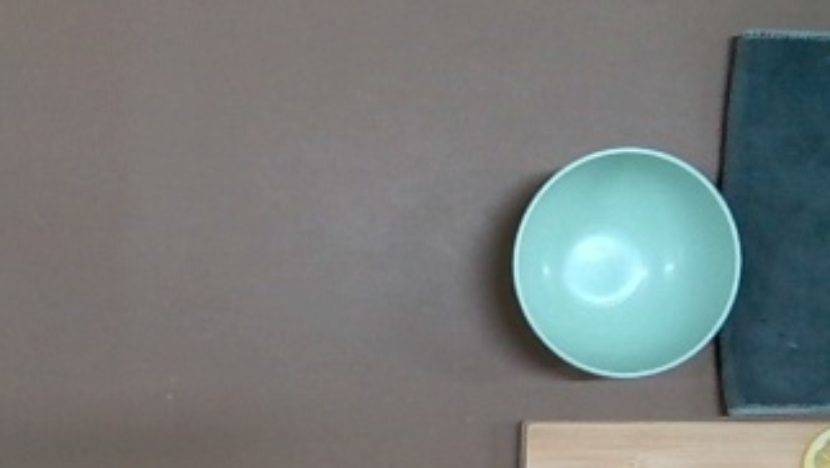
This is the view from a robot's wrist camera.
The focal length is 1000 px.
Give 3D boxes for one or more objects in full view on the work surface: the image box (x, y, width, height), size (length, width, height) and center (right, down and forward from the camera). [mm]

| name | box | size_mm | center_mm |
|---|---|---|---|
| green bowl | [514, 147, 226, 231] | [130, 126, 40] | [124, 20, 627] |

